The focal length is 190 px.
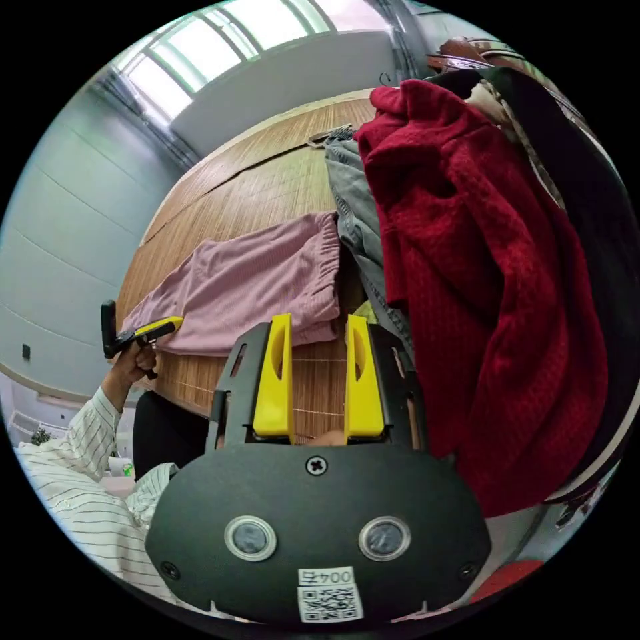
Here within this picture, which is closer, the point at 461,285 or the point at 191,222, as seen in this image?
the point at 461,285

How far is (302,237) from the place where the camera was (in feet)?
1.222

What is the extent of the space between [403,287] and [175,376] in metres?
0.625

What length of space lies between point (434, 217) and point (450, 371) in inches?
6.03

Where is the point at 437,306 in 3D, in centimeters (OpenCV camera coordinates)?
(11.3, -1.8, 16.1)

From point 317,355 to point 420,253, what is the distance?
0.229m

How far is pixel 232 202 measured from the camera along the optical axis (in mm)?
604

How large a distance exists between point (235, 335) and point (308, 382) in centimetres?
19.5

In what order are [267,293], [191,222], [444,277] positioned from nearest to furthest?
[444,277] < [267,293] < [191,222]

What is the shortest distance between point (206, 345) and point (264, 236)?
30.4 centimetres

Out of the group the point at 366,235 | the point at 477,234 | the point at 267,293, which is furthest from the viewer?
the point at 267,293

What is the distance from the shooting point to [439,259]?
5.75 inches

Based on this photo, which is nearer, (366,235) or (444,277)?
(444,277)

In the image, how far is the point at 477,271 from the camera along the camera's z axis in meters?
0.125

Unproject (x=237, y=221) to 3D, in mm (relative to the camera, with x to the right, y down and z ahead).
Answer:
(-292, -355, 544)

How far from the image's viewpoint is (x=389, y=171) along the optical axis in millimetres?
164

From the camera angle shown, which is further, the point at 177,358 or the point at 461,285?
the point at 177,358

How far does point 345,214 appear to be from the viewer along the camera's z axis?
0.318m

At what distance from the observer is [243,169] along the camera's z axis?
677 mm

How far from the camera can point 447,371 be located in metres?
0.161

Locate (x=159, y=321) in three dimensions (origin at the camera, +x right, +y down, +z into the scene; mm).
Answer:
(-496, -11, 439)

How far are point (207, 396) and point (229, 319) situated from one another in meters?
0.200

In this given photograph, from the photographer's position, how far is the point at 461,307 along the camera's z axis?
148 millimetres
